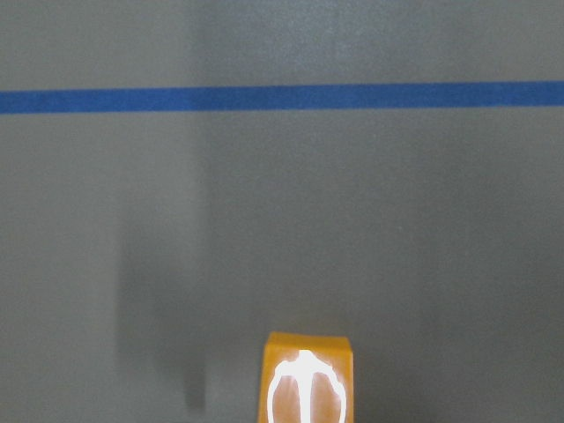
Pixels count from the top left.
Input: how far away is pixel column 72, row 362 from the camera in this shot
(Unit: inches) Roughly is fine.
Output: 7 in.
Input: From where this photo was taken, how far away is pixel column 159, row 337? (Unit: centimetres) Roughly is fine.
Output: 16 cm.
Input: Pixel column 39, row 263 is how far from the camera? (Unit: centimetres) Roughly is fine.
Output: 17 cm.
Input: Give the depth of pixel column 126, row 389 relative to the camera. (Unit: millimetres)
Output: 164 mm.
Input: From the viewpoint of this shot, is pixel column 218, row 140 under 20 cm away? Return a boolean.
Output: True
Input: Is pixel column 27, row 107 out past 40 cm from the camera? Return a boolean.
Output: False
